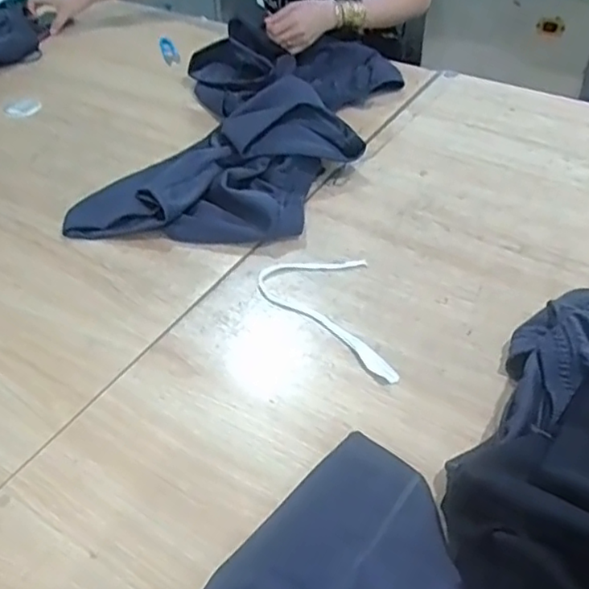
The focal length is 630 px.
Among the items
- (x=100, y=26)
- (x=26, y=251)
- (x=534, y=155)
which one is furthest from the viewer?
(x=100, y=26)

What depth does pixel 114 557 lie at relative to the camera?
0.533 metres

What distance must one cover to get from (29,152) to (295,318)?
60.1 centimetres

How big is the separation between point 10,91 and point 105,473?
2.823 ft

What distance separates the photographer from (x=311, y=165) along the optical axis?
36.85 inches

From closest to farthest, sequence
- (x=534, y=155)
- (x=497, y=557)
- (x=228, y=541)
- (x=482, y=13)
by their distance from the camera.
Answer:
(x=497, y=557), (x=228, y=541), (x=534, y=155), (x=482, y=13)

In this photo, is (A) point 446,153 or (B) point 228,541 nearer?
(B) point 228,541

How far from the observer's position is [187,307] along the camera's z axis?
755 millimetres

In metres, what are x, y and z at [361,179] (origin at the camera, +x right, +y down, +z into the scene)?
(0.099, -0.171, 0.929)

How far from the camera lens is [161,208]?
2.712 feet

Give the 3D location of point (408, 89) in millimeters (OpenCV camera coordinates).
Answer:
(202, -363, 1113)

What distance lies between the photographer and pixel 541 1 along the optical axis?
1824 millimetres

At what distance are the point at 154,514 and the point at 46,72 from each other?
0.985m

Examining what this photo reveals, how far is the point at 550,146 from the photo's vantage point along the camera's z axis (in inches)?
38.28

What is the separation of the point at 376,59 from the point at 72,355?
2.572 ft

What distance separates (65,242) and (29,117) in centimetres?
40.9

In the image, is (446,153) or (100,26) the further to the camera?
(100,26)

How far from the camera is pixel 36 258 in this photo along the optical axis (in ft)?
2.689

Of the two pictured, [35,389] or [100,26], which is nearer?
[35,389]

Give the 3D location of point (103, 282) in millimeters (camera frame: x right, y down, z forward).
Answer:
(-239, -15, 784)

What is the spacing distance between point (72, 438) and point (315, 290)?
0.318 m

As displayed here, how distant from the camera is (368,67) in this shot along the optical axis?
3.740ft

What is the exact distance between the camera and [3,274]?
2.597ft
